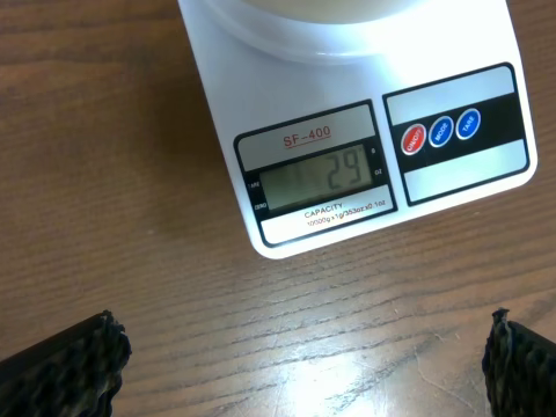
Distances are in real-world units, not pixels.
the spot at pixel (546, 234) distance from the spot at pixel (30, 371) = 22.9 centimetres
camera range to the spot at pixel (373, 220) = 18.0 centimetres
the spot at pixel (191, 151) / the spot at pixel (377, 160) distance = 9.2 centimetres
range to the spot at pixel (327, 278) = 19.5 centimetres
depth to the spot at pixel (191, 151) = 19.4 centimetres
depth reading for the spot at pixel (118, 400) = 19.5 centimetres
